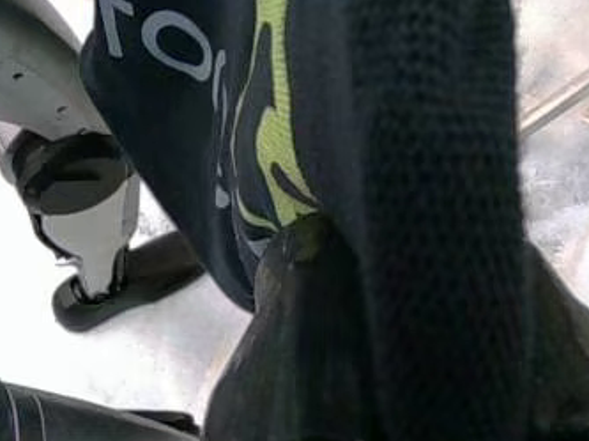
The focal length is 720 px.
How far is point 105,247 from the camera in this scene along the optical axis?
67.5 cm

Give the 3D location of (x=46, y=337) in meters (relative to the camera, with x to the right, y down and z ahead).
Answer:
(-0.290, 0.139, 0.860)

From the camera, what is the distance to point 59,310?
2.744 ft

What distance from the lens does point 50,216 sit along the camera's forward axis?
0.57m

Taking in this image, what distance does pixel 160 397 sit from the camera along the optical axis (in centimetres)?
82.2

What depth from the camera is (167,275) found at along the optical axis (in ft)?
2.80

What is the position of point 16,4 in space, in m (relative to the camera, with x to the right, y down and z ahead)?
(-0.153, -0.119, 0.419)

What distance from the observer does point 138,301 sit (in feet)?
2.80

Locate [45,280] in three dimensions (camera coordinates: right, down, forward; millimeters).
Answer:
(-300, 74, 889)

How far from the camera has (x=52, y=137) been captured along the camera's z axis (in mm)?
512

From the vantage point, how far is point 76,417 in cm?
32.2

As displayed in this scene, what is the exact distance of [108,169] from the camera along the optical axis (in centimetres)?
54.8
